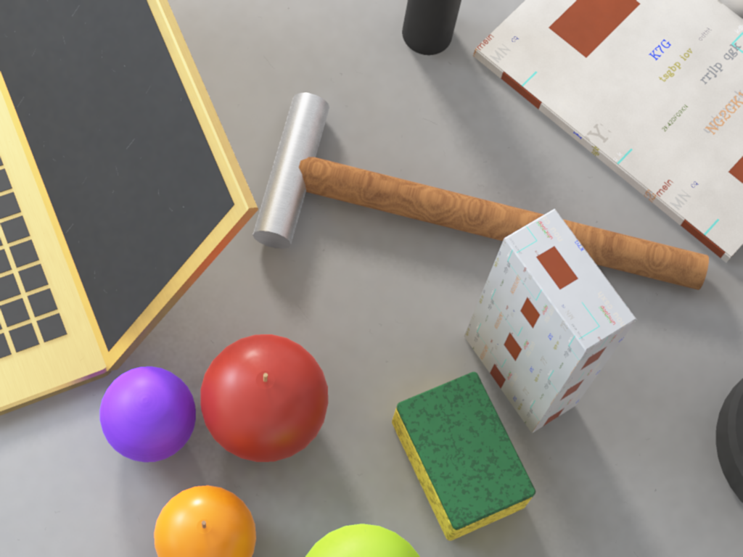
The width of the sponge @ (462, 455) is 6.5 cm.
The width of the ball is 5.9 cm.
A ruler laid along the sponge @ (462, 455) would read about 9.3 cm.
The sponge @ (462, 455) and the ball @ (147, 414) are 20.0 cm apart.
